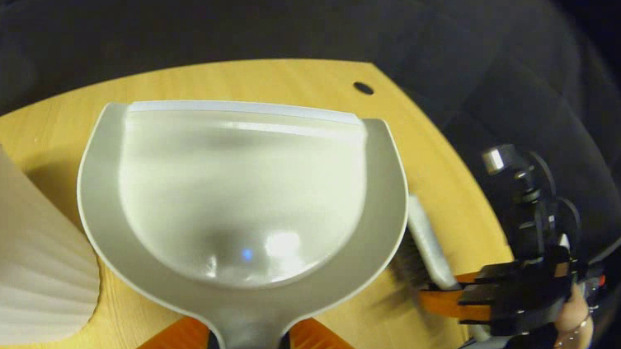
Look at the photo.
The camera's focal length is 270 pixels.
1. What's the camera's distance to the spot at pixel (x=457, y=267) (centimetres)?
~32.8 centimetres
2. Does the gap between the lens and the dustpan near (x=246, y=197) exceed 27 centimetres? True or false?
false
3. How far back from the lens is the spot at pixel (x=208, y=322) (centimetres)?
~9.4 centimetres
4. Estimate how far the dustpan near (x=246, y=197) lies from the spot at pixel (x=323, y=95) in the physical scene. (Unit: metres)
~0.342 metres
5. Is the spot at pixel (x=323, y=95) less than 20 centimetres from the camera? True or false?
false
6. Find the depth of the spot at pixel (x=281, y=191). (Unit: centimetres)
~16.8 centimetres
